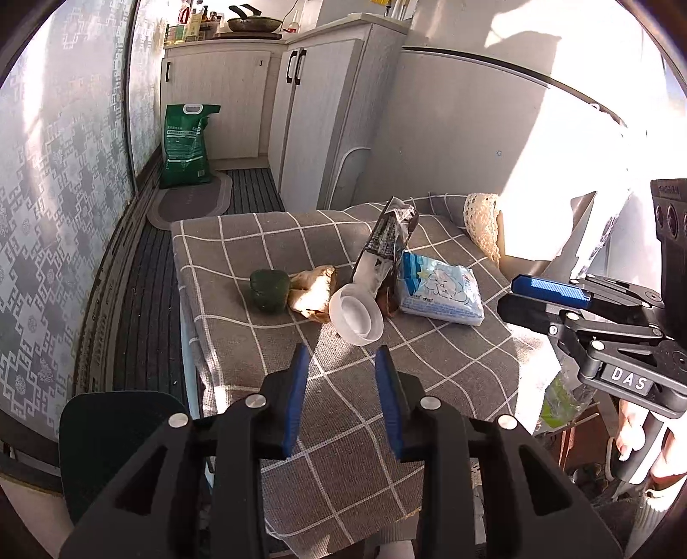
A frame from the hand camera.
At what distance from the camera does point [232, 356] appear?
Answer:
The depth is 0.118 metres.
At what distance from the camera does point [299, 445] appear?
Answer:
The depth is 0.101 metres.
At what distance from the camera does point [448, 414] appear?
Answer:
The depth is 0.069 metres.
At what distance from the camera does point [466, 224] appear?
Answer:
The depth is 0.271 metres.
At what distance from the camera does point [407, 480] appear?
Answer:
The depth is 0.108 metres.
